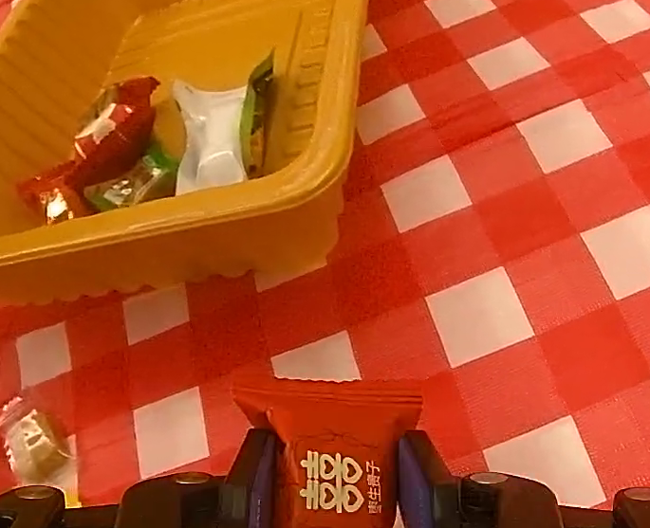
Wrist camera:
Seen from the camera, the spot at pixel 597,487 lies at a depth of 17.7 cm.
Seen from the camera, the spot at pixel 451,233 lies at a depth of 24.2 cm.
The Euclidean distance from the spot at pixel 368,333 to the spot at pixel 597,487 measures 9.0 cm.
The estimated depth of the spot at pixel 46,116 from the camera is 35.2 cm.
